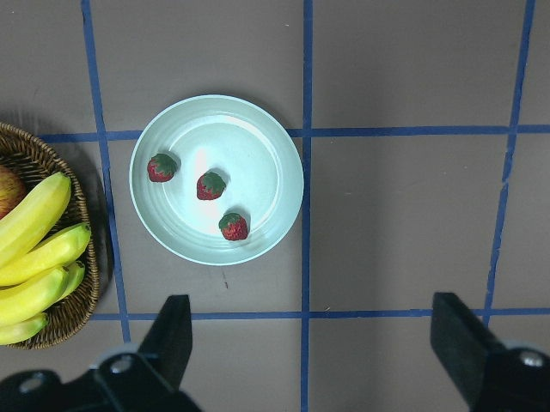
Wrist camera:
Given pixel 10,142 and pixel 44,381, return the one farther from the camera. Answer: pixel 10,142
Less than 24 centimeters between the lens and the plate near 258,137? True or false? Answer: false
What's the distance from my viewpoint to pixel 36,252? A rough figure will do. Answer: roughly 43 centimeters
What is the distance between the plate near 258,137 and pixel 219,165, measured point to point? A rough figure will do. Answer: roughly 6 centimeters
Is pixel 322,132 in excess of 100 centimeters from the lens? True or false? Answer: false
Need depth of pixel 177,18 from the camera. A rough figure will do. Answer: roughly 43 centimeters
